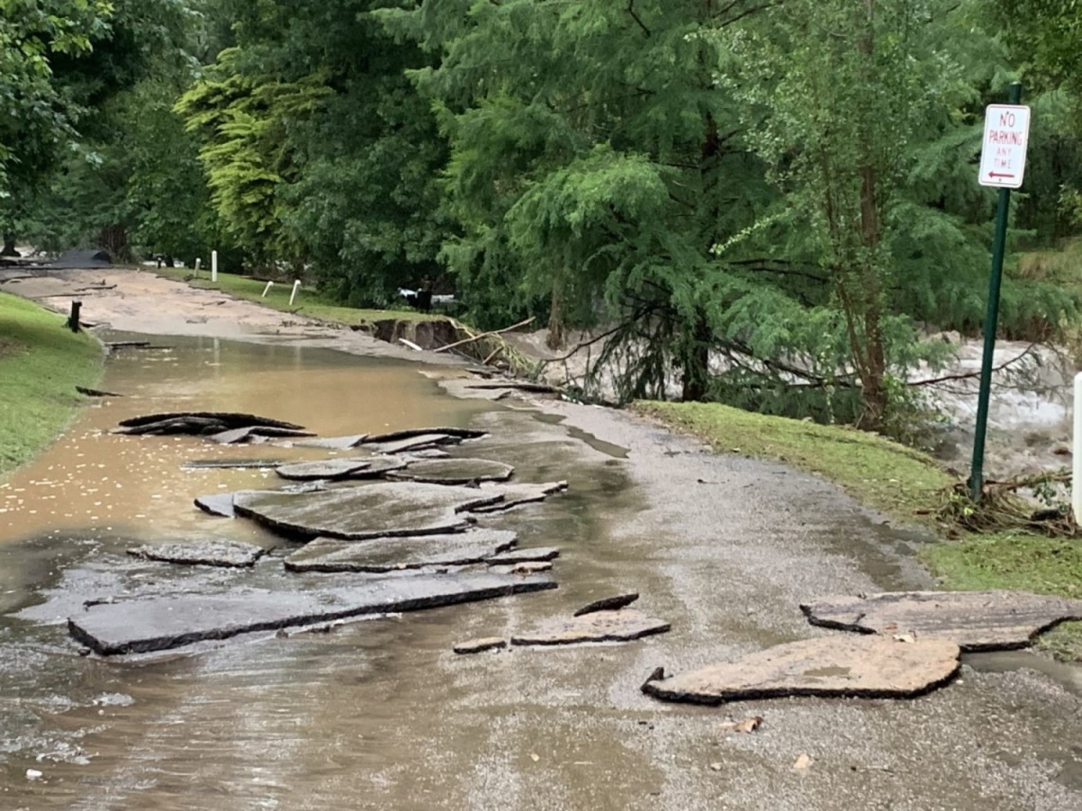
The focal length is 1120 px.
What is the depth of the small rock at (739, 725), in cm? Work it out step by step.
Edges: (720, 727), (763, 719)
True size ~ 16.4 cm
Size in the image = sqrt((763 - 720)**2 + (727 - 719)**2) = 44 px
Depth = focal length * true size / size in the image = 1120 * 16.4 / 44 = 417.5 cm
